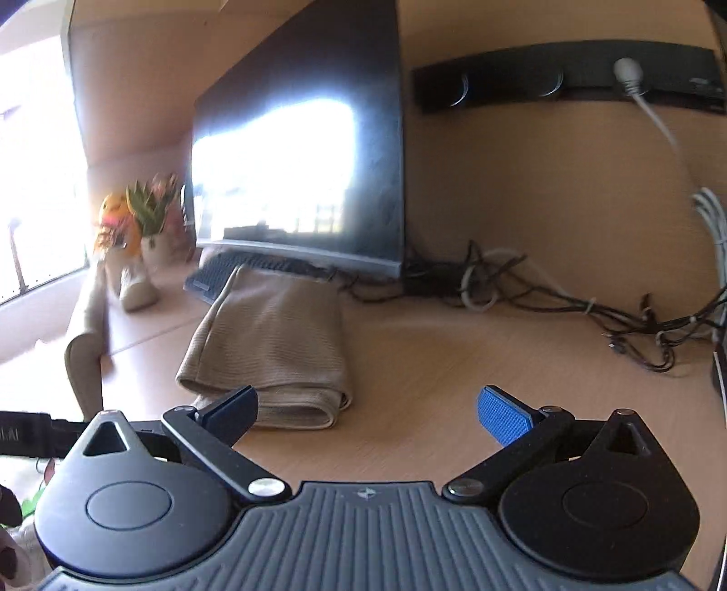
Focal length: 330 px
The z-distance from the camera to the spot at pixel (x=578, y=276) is 40.1 cm.
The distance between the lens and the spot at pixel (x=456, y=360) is 35.4 cm.
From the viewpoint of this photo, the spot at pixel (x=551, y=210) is 40.1 cm away.
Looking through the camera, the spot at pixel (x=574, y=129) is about 33.4 cm away.
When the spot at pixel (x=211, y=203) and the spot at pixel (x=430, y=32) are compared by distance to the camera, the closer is the spot at pixel (x=430, y=32).
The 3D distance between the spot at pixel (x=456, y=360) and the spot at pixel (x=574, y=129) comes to 32.8 cm.
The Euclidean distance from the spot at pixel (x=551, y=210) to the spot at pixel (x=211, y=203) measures 67.5 cm.
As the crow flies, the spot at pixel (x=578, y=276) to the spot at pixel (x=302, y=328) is 36.2 cm.
